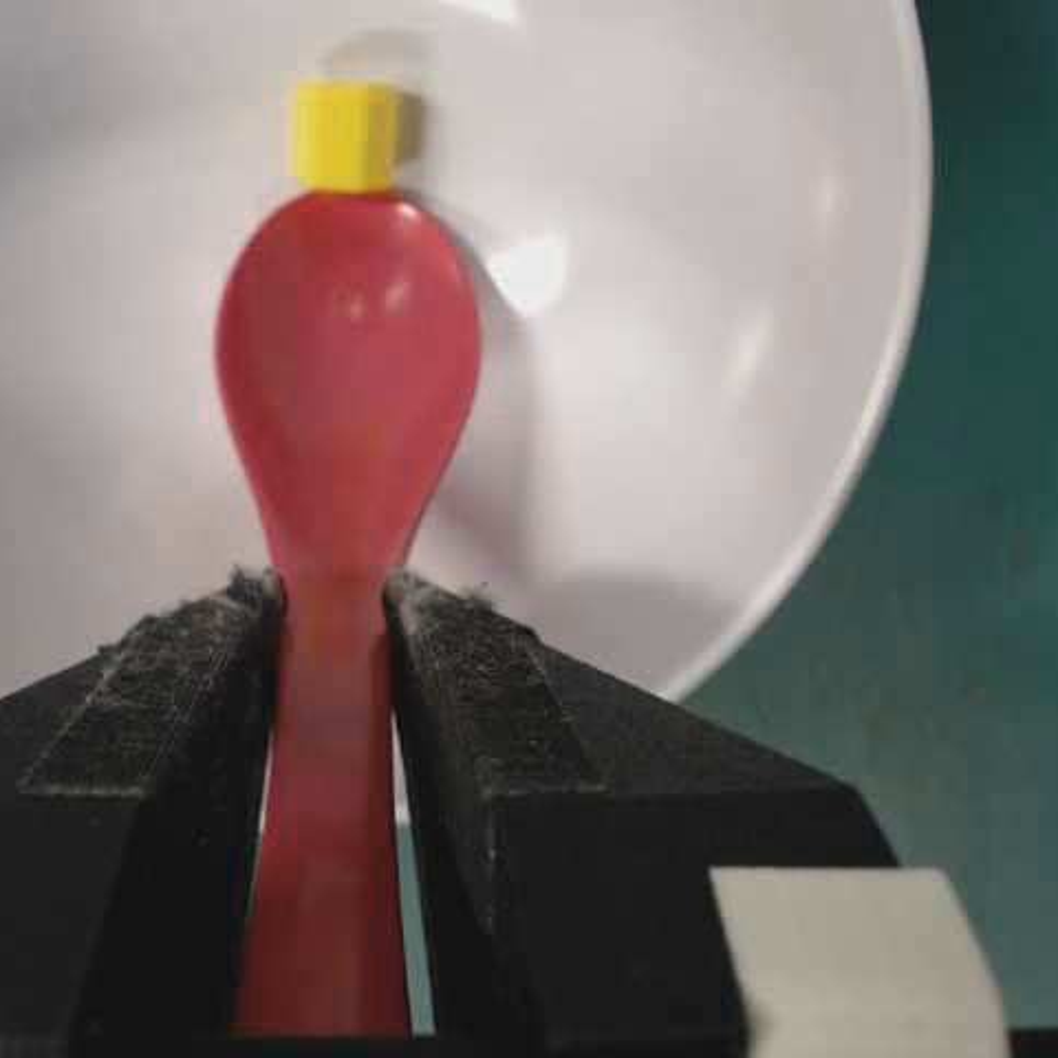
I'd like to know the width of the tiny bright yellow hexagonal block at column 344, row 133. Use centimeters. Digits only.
1.5
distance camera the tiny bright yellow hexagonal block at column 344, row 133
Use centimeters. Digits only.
21.1
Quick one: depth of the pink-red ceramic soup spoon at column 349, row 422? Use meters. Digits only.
0.185
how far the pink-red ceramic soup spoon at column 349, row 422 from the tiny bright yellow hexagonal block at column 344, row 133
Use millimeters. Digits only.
52
